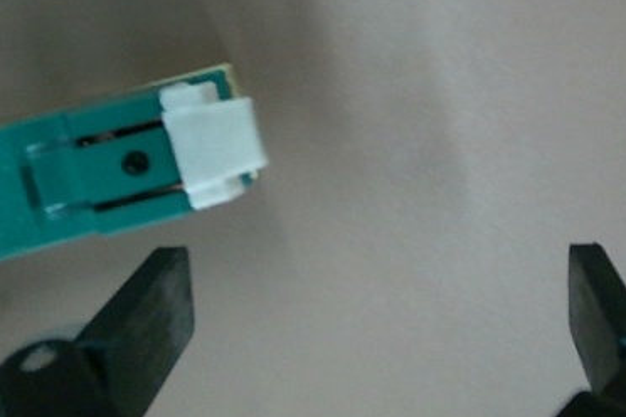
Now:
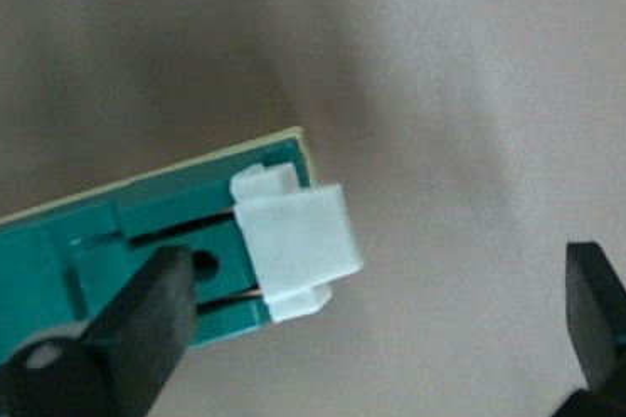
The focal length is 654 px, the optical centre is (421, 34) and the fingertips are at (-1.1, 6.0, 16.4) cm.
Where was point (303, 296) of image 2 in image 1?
[217, 187]
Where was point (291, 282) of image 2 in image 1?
[207, 175]
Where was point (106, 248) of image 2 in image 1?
[58, 150]
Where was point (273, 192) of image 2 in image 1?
[195, 103]
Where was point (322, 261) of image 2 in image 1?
[233, 157]
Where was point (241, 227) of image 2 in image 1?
[167, 131]
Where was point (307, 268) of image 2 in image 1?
[220, 163]
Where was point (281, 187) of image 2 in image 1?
[203, 99]
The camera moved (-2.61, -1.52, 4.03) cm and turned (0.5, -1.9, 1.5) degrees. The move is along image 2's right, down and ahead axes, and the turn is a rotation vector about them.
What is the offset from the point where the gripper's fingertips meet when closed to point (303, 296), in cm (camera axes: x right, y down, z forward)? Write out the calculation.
In image 1: (217, 187)
Lens distortion: small
With the camera's turn undone = (217, 187) rotated by (-0.5, 1.9, -1.5) degrees = (244, 197)
Disparity in y = 197 - 296 = -99 px
Pixels from centre = 197 - 34 = 163 px
Depth = (focal length * move down - pixels from centre * move ahead) / disparity = (654 * (-1.52) - 163 * 4.03) / (-99) = (-994.08 - 656.89) / (-99) = -1650.97 / (-99) = 16.7 cm
Right of the camera = (x - centre x) * depth / focal length = (303 - 421) * 16.7 / 654 = -3.0 cm
Down from the camera = (y - centre y) * depth / focal length = (296 - 34) * 16.7 / 654 = 6.7 cm
Offset = (right, down, depth) - fingertips = (-3.0, 6.7, 16.7) - (-1.1, 6.0, 16.4) = (-1.9, 0.7, 0.3) cm
Between the fingers? yes
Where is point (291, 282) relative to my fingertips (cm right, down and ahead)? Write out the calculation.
In image 1: (207, 175)
Lens distortion: small
With the camera's turn undone = (207, 175) rotated by (-0.5, 1.9, -1.5) degrees = (234, 185)
Disparity in y = 185 - 282 = -97 px
Pixels from centre = 185 - 34 = 151 px
Depth = (focal length * move down - pixels from centre * move ahead) / disparity = (654 * (-1.52) - 151 * 4.03) / (-97) = (-994.08 - 608.53) / (-97) = -1602.61 / (-97) = 16.5 cm
Right of the camera = (x - centre x) * depth / focal length = (291 - 421) * 16.5 / 654 = -3.3 cm
Down from the camera = (y - centre y) * depth / focal length = (282 - 34) * 16.5 / 654 = 6.3 cm
Offset = (right, down, depth) - fingertips = (-3.3, 6.3, 16.5) - (-1.1, 6.0, 16.4) = (-2.2, 0.3, 0.1) cm
Between the fingers? maybe
